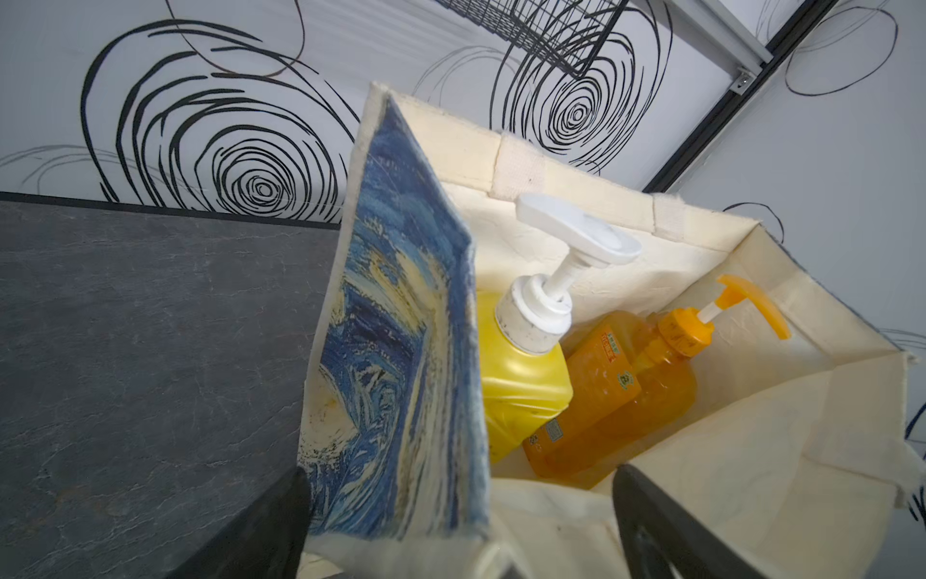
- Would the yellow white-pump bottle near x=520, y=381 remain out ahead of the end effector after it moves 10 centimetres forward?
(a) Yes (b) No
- b
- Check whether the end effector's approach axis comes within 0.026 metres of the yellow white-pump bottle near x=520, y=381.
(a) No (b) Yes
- a
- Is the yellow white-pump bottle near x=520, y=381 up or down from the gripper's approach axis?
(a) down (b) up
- a
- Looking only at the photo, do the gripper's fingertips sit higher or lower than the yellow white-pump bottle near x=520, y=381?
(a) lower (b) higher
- a
